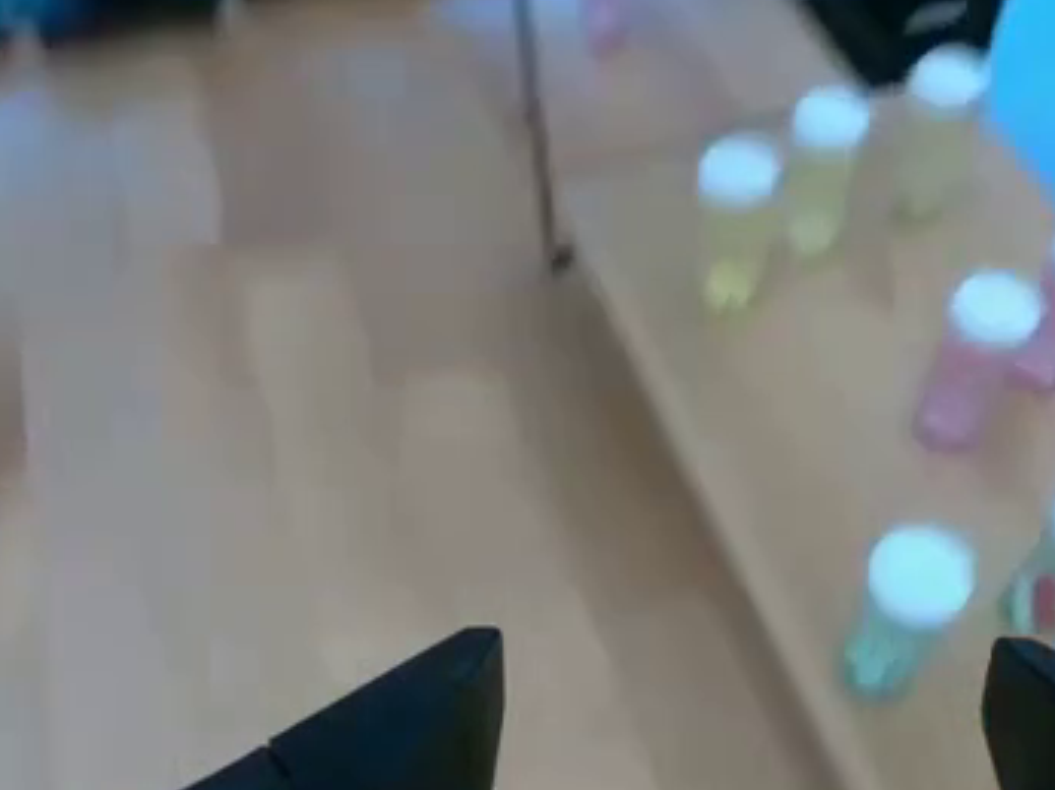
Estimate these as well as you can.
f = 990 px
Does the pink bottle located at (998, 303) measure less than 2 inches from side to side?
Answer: Yes.
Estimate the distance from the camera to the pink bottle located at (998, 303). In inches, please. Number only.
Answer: 11.8
